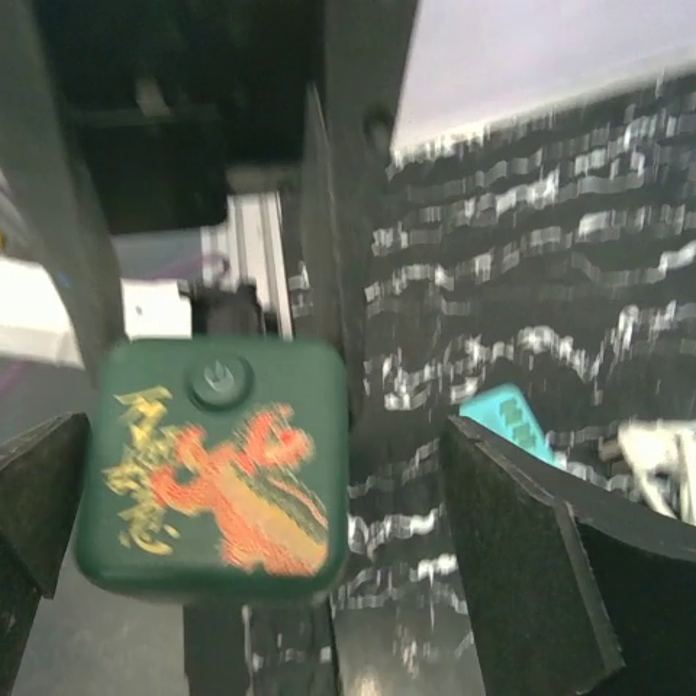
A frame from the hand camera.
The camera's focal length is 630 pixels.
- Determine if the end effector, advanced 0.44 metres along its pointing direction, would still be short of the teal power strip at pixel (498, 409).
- no
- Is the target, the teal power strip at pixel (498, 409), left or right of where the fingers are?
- right
